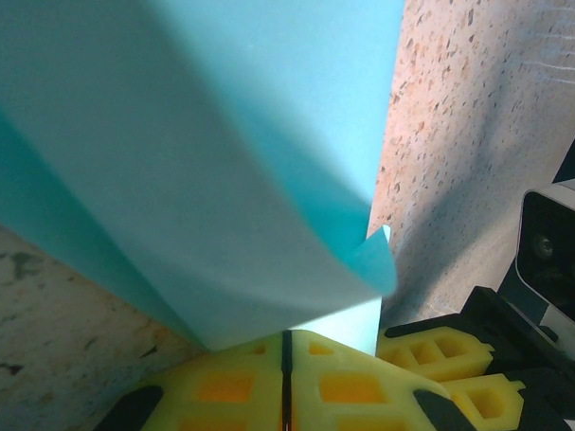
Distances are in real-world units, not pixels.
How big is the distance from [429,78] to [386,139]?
22 millimetres

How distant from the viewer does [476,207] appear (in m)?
0.212

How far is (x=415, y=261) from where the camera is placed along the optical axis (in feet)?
0.541

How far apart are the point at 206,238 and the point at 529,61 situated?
0.586 feet

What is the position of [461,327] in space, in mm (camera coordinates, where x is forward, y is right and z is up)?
(151, 71, -46)

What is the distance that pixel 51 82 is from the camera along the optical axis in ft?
0.126

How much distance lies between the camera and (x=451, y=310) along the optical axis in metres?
0.302

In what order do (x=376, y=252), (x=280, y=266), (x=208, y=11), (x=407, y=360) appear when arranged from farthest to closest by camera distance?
1. (x=407, y=360)
2. (x=376, y=252)
3. (x=280, y=266)
4. (x=208, y=11)

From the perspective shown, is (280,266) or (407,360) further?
(407,360)

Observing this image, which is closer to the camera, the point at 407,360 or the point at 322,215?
the point at 322,215

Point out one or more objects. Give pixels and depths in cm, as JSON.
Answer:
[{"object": "curved sheet", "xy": [216, 146], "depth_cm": 5.7}]

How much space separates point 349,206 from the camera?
0.092m

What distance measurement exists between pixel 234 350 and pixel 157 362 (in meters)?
0.016

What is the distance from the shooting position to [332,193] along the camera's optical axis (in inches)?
3.35

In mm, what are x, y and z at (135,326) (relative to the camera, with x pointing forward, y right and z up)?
(60, -25, -18)

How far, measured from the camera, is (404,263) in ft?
0.503

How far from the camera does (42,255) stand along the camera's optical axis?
0.145 feet
